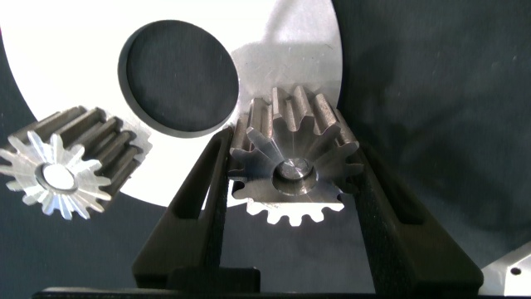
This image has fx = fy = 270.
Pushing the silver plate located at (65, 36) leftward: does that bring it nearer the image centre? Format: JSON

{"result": "no"}

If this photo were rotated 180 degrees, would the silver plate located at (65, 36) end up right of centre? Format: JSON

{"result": "yes"}

